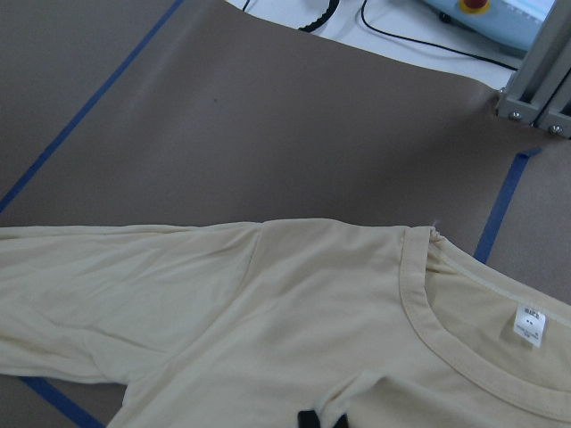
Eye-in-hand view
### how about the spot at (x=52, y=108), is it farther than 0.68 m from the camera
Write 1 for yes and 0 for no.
0

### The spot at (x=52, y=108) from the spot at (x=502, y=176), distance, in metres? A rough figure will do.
Roughly 0.44 m

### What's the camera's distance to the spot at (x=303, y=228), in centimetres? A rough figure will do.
Roughly 34 cm

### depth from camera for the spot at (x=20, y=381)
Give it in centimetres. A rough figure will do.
Roughly 31 cm

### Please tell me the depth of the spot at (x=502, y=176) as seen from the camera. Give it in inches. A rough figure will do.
Roughly 13 in

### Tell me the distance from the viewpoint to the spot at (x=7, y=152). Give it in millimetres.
Roughly 413 mm

